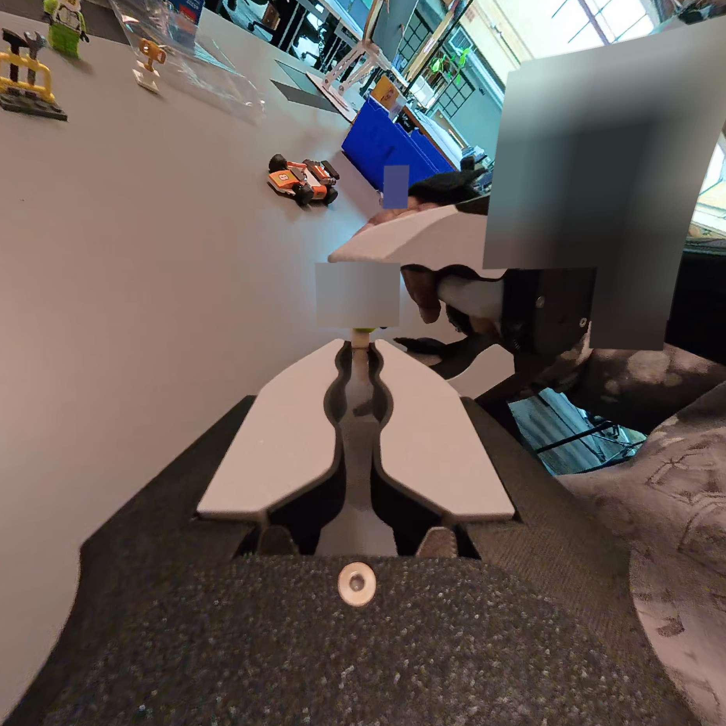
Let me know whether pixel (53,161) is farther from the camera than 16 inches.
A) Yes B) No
B) No
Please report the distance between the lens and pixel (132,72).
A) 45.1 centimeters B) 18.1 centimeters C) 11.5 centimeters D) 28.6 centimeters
D) 28.6 centimeters
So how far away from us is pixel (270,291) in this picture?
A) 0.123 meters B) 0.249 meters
B) 0.249 meters
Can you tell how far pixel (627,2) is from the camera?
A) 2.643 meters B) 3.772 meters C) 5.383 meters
B) 3.772 meters
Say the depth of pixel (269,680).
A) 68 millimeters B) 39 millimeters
B) 39 millimeters
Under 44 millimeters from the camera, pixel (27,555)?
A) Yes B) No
B) No
